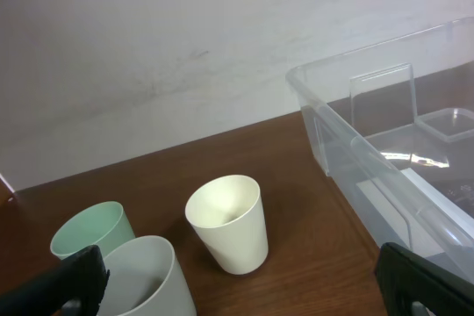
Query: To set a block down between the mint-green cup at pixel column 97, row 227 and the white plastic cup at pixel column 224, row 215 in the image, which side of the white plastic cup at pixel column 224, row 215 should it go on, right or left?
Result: Left
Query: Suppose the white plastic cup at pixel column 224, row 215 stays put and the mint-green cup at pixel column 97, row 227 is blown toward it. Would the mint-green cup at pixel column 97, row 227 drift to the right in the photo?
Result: Yes
